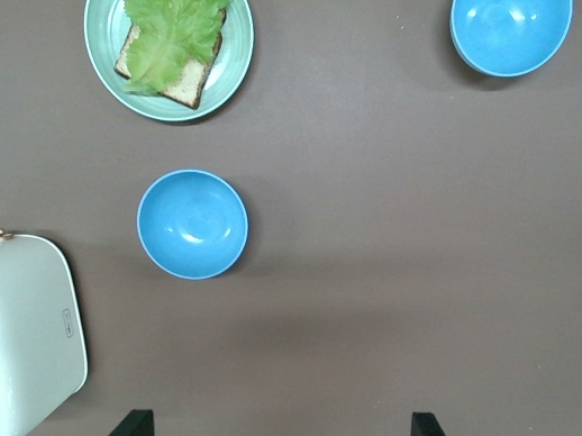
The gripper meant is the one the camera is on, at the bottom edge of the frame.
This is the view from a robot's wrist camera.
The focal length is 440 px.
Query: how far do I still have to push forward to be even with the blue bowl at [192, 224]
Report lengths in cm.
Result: 41.4 centimeters
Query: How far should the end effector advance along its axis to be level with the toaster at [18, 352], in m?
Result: 0.296 meters
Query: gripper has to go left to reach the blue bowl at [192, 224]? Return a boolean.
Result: true
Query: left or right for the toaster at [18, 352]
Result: left
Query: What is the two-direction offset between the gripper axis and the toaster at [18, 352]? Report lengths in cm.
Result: 30.8 centimeters to the left and 6.7 centimeters down
